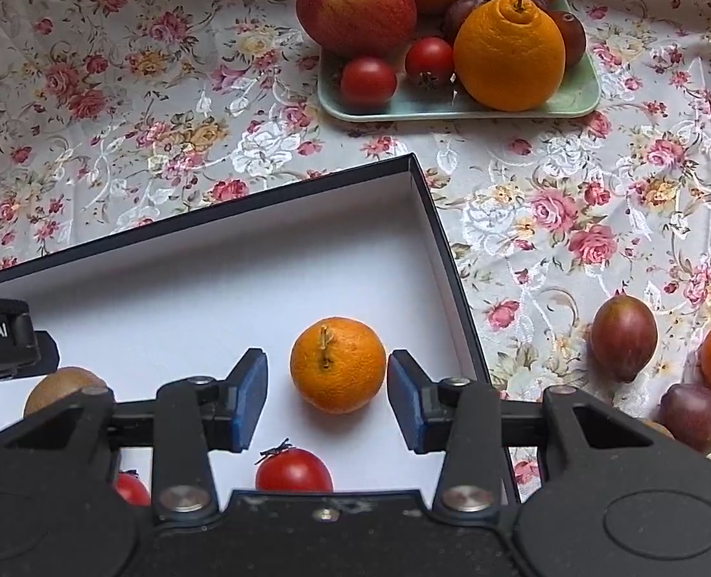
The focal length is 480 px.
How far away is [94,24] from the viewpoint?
0.280 metres

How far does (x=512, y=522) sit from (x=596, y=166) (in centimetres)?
25.6

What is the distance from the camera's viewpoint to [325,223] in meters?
0.253

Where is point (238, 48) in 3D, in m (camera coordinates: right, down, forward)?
(-0.084, -0.174, 0.315)

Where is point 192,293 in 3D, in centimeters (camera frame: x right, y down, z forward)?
(-8.9, 0.3, 25.5)

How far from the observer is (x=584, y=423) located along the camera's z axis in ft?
0.272

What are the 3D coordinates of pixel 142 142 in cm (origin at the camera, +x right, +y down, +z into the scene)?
(-15.1, -10.1, 30.8)

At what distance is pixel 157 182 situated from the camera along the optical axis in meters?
0.291

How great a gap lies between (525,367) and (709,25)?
317 millimetres

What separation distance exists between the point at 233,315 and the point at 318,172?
9.8 centimetres

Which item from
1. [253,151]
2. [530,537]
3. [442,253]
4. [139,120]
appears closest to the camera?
[530,537]

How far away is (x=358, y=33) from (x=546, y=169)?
138 millimetres

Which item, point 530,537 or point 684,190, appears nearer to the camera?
point 530,537

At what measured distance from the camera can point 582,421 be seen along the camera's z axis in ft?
0.274

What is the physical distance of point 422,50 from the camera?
267 mm

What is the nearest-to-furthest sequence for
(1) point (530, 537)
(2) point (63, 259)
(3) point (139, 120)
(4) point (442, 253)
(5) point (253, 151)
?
(1) point (530, 537)
(4) point (442, 253)
(2) point (63, 259)
(5) point (253, 151)
(3) point (139, 120)

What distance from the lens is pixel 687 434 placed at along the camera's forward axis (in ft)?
0.589

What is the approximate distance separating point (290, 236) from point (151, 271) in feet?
0.272

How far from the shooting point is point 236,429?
0.307 ft

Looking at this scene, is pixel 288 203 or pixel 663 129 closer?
pixel 288 203

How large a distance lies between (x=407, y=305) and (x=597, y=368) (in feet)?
0.338

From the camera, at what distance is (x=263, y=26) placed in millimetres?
322

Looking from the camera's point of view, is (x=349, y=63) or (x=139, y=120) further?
(x=139, y=120)
